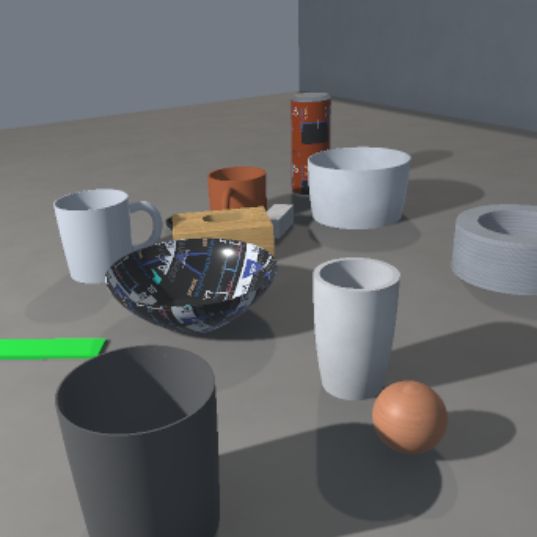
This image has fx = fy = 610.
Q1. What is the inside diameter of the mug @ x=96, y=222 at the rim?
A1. ~0.073 m

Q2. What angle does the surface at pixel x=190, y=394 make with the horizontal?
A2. ~89°

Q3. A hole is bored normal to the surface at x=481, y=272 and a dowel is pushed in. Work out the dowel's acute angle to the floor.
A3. ~0°

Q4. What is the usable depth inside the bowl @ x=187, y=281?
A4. ~0.043 m

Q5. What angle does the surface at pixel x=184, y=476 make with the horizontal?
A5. ~88°

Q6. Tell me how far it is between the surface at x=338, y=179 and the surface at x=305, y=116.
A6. ~0.144 m

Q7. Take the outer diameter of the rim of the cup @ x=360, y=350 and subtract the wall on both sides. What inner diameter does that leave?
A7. ~0.047 m

